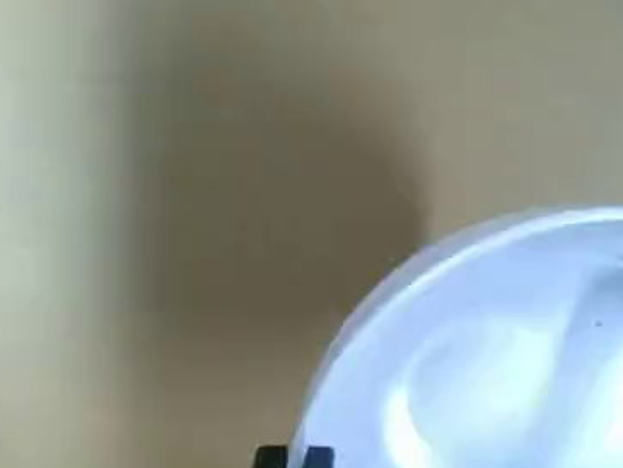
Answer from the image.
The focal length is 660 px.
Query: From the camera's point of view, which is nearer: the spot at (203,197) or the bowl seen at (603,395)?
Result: bowl seen at (603,395)
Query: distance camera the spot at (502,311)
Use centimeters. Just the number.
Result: 16.6
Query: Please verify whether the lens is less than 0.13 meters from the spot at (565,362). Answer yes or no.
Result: No.
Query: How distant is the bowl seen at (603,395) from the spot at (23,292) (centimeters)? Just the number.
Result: 20.2
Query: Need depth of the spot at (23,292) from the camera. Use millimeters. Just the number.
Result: 249
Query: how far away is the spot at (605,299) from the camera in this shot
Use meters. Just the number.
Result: 0.163
